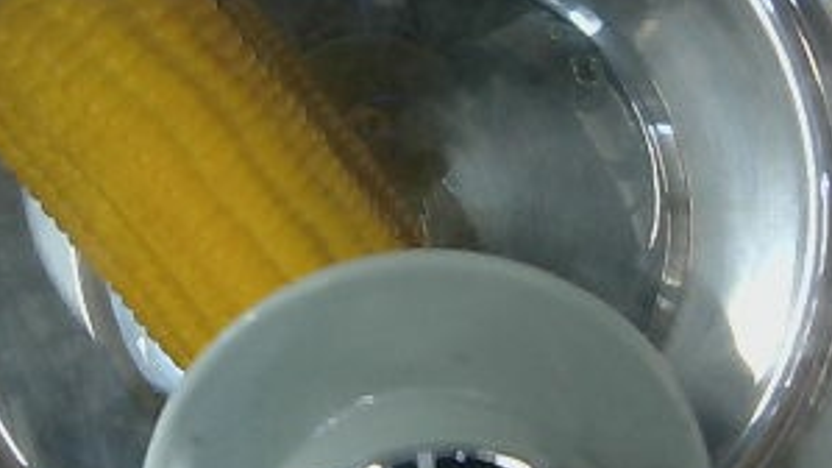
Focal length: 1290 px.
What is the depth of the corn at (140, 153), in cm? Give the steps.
Physical size ~ 5.2 cm
Edges: (57, 224), (270, 44)
Size in the image = sqrt((270 - 57)**2 + (224 - 44)**2) = 279 px
Distance from the camera = focal length * physical size / size in the image = 1290 * 5.2 / 279 = 24.0 cm
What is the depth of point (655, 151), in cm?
27.9
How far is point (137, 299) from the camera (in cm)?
23.6
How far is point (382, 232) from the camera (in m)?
0.247
